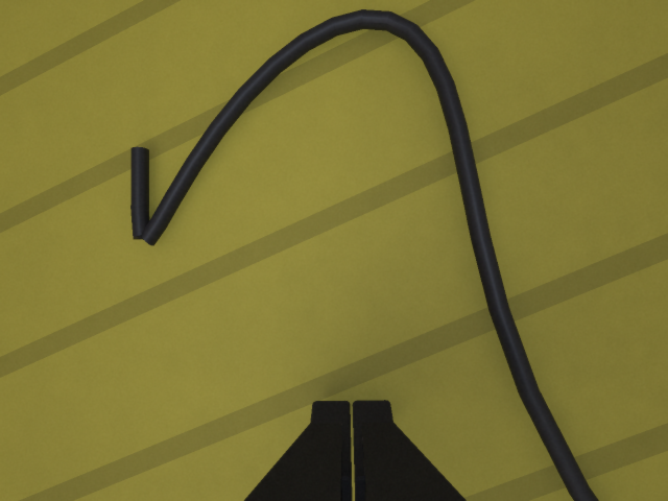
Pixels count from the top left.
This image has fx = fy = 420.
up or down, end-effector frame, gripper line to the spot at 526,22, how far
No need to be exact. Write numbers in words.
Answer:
ten centimetres up
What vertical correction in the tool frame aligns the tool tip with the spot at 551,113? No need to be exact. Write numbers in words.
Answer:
eight centimetres up
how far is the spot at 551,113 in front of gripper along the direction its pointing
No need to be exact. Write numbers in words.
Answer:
three centimetres
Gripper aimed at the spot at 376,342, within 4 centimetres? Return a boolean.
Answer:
true
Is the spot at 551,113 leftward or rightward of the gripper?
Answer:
right
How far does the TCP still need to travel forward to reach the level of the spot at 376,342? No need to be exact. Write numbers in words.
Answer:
one centimetre
